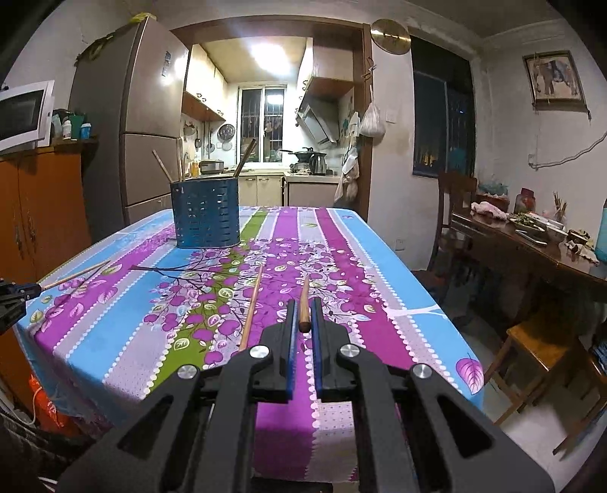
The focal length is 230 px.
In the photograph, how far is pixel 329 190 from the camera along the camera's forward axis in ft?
6.141

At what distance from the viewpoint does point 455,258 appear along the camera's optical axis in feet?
4.753

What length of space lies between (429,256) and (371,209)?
0.760 meters

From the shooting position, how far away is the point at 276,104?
10.713 feet

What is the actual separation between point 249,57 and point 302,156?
157.5 centimetres

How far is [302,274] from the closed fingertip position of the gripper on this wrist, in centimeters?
24.3

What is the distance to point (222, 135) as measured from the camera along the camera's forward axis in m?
3.219

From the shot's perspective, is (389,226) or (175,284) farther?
(389,226)

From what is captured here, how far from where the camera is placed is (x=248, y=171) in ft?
10.439

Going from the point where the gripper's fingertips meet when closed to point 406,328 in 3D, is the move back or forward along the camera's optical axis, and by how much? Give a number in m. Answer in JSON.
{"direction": "forward", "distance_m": 0.117}

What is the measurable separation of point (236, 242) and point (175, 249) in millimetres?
138

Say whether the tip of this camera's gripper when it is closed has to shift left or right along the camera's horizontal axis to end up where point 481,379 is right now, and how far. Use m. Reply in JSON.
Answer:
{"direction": "right", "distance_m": 0.176}

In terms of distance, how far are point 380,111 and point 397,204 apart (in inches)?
28.41

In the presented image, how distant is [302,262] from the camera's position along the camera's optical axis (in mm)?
414

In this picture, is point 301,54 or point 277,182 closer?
point 301,54

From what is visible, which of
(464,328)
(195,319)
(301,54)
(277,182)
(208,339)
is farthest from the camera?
(277,182)

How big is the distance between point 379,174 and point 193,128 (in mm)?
2649

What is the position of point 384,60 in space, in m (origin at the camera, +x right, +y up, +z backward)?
(0.599, 1.449, -1.248)

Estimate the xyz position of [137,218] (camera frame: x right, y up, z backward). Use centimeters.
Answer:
(-83.0, 16.3, -92.7)

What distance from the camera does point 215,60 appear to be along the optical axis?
2030mm

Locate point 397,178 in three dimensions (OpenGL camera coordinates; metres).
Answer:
(0.695, 0.549, -1.603)

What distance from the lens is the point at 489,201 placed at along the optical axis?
1.473 meters

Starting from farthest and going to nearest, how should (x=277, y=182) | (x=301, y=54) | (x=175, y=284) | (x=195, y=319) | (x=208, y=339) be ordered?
(x=277, y=182), (x=301, y=54), (x=175, y=284), (x=195, y=319), (x=208, y=339)

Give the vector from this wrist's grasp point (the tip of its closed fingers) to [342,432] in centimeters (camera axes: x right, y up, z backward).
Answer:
(2.7, -10.0, -0.6)

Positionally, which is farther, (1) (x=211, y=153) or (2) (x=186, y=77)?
(1) (x=211, y=153)

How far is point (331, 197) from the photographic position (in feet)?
6.214

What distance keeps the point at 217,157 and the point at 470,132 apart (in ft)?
11.401
